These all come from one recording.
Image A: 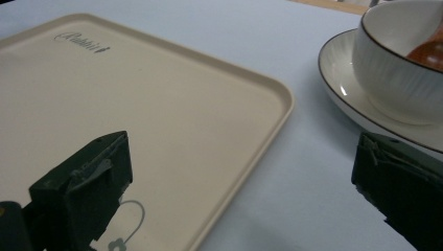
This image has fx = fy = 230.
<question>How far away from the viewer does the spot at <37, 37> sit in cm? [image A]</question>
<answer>32.6</answer>
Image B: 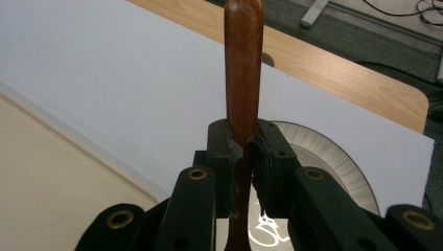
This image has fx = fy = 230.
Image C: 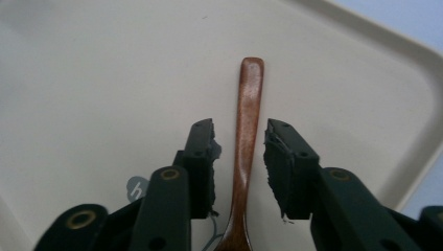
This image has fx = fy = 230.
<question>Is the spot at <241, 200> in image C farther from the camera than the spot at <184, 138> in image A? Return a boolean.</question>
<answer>False</answer>
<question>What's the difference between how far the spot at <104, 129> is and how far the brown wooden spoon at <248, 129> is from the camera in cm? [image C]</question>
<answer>2.7</answer>
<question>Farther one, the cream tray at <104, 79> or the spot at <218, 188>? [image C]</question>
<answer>cream tray at <104, 79></answer>
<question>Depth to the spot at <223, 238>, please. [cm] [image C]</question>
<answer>13.2</answer>
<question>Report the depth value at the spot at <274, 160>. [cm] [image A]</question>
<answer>17.6</answer>
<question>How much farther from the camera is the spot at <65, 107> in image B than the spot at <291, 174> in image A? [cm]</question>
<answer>12.5</answer>
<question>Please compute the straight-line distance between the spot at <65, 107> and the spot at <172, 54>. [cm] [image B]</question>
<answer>16.0</answer>
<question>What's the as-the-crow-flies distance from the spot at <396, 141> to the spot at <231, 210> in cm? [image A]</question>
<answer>10.5</answer>
